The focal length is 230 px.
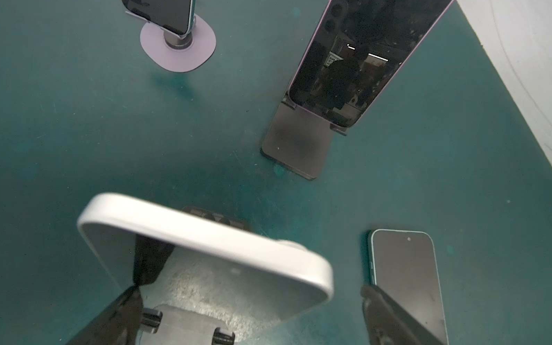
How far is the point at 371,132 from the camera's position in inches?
11.90

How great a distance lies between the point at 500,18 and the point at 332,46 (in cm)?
42.9

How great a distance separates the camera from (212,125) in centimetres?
25.1

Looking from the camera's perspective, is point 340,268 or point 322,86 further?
point 340,268

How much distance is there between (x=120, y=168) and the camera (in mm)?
214

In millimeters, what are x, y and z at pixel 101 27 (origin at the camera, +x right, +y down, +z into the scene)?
(-203, -156, 247)

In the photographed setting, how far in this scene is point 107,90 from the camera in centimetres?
23.0

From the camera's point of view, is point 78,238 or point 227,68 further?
point 227,68

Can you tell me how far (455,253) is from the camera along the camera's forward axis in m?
0.285

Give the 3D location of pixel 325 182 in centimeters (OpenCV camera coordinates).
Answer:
(5.2, 1.0, 26.7)

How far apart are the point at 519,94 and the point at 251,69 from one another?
17.68 inches

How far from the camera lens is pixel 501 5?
422 mm

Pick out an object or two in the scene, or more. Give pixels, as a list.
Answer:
- white-edged phone (206, 239)

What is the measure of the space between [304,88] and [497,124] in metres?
0.315

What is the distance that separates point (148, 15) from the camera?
0.206 m

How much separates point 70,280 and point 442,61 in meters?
0.515

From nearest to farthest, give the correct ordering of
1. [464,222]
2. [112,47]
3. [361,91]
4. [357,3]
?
[357,3]
[361,91]
[112,47]
[464,222]

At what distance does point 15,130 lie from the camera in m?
0.197
